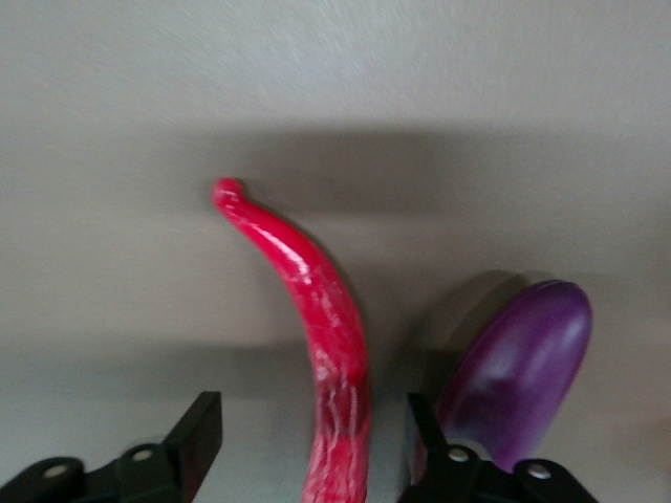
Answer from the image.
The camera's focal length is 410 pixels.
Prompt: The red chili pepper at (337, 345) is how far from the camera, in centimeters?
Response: 15.7 cm

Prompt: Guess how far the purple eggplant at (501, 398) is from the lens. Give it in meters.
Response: 0.148 m

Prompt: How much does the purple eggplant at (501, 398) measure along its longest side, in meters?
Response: 0.069 m

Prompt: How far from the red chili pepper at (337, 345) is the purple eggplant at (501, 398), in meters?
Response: 0.064 m

